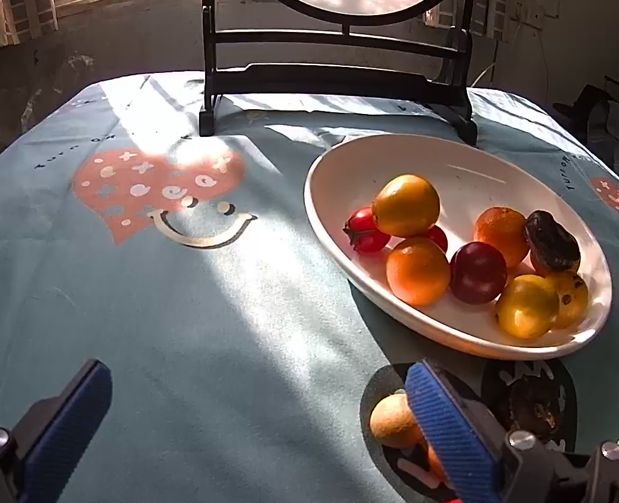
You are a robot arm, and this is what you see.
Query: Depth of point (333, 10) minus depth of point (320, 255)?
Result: I'd say 5.6in.
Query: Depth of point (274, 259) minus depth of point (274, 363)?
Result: I'd say 2.4in.
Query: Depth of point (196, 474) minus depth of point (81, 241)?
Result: I'd say -3.7in.
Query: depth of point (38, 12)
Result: The depth is 25.8in.
